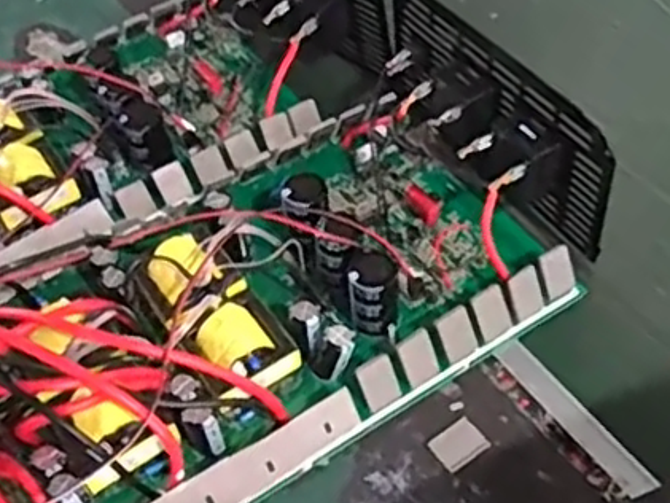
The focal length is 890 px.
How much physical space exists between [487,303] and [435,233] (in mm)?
64

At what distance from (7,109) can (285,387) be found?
0.25 metres

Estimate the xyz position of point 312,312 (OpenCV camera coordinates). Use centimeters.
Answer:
(-1.1, 3.0, 43.3)

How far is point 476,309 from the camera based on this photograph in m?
0.44

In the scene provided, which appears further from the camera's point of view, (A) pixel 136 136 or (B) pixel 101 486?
(A) pixel 136 136

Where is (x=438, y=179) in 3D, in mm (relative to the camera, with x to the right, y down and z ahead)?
(62, -43, 528)

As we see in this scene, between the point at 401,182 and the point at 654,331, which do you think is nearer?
the point at 654,331

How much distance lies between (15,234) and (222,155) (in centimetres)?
12.6

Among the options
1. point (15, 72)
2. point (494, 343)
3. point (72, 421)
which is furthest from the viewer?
point (15, 72)

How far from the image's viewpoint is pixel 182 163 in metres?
0.56

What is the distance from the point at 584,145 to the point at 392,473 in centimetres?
18.4

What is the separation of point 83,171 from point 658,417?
33.7 centimetres

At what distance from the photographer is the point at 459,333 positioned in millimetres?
440

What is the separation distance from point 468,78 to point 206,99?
0.590 ft

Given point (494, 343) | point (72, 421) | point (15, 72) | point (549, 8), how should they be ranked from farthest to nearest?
point (549, 8)
point (15, 72)
point (494, 343)
point (72, 421)

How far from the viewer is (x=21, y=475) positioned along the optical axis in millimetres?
392

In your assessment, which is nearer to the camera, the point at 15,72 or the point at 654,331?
the point at 654,331

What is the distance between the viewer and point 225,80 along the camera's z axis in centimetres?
59.4

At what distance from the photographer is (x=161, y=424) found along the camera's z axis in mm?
392

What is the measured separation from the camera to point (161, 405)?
39.1 centimetres

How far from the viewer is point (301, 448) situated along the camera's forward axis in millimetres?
411

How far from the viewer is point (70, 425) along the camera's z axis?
0.39m

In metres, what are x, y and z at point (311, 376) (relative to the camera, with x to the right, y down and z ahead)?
(-0.012, 0.063, 0.447)
